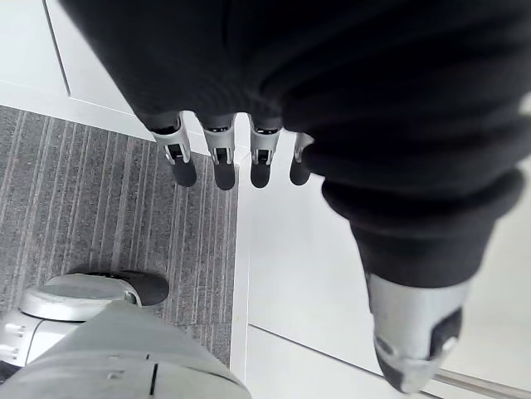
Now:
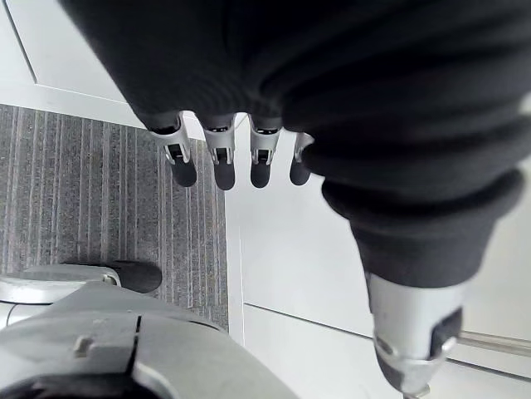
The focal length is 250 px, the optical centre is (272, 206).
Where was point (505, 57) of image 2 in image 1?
on the gripper
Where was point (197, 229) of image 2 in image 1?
[207, 244]
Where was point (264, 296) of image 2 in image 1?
[269, 318]
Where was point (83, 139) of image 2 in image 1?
[107, 150]
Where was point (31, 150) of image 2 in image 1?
[57, 158]
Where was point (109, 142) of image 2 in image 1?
[131, 155]
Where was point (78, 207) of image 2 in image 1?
[95, 215]
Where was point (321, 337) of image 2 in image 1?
[327, 368]
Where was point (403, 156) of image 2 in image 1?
on the gripper
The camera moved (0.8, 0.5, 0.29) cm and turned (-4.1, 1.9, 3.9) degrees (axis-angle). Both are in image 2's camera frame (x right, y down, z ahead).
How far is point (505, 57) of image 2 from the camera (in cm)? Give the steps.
Same point in image 1: it moves with the camera, so can't triangulate
Depth ≈ 3.7 cm
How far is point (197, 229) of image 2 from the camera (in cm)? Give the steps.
Same point in image 1: (207, 244)
Lens distortion: small
With the camera's turn undone = (207, 244) rotated by (4.1, -1.9, -3.9) degrees = (201, 231)
Parallax in x = 201 − 197 = 4 px, too small to triangulate
Depth ≈ 57.1 cm
